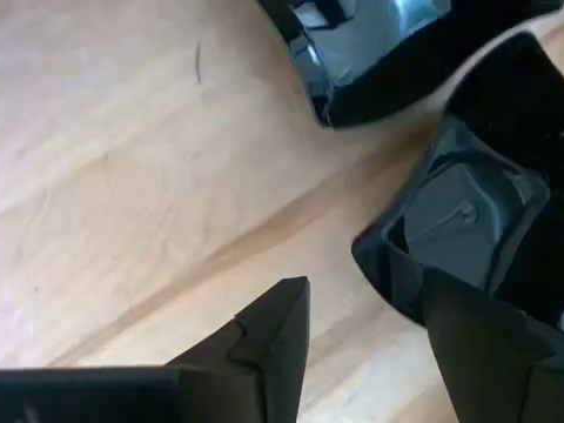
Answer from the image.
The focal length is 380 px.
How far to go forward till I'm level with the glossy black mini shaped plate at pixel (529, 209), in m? Roughly 0.031 m.
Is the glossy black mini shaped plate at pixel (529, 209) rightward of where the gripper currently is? Yes.
